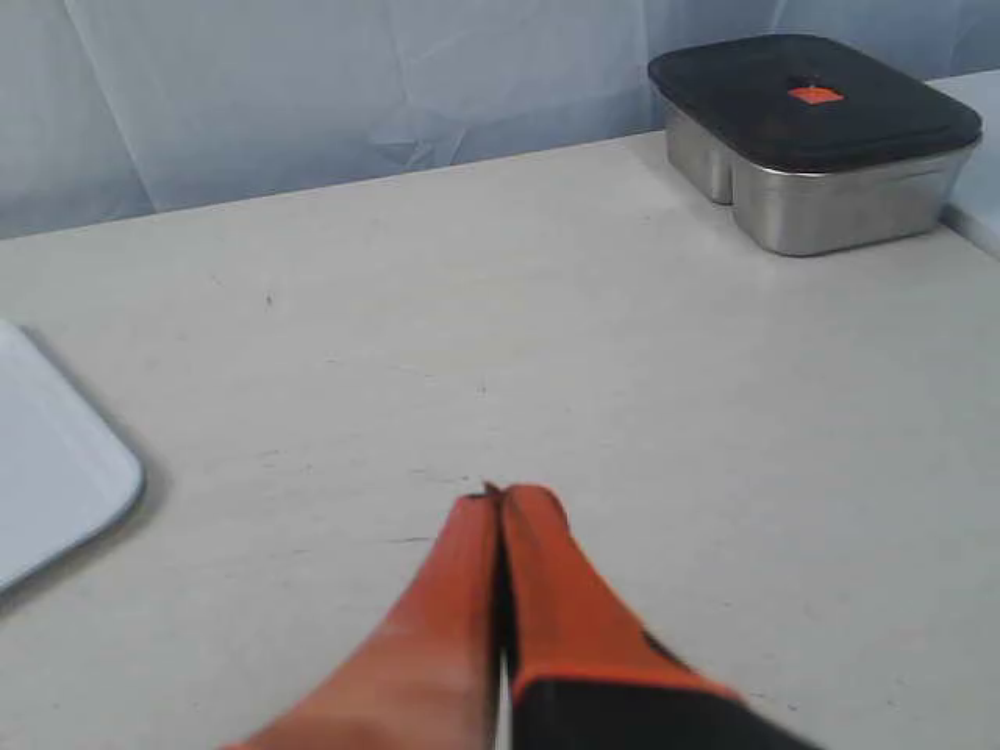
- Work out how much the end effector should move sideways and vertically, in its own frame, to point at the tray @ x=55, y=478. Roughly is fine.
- left 22cm; down 13cm
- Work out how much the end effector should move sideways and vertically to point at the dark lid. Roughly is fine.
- right 19cm; up 3cm
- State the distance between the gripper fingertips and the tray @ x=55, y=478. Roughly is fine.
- 35cm
